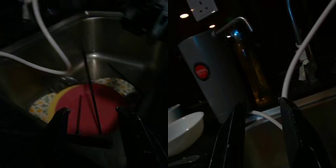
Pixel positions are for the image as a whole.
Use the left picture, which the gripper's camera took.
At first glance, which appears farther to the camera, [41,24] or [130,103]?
[130,103]

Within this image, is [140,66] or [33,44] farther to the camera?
[140,66]

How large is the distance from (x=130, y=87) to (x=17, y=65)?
39.7cm

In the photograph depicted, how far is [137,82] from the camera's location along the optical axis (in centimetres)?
55.4

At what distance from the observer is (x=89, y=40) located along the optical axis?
63.3 cm

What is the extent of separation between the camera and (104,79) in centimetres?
57.9

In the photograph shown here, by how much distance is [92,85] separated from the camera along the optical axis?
513 mm

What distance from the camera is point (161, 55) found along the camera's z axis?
533mm

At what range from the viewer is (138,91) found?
518 mm

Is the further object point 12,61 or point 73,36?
point 73,36

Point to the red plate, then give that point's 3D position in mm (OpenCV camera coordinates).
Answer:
(88, 112), at (15, 87, 436)

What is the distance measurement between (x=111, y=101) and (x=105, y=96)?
30 millimetres

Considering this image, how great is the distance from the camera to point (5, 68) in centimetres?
37.6

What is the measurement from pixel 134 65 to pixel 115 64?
0.081 metres

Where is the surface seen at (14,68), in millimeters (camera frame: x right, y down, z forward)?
(-197, -45, 398)

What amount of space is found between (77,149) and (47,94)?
416 mm

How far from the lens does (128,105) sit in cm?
47.3

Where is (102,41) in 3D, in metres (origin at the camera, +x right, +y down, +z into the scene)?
(0.081, -0.189, 0.633)
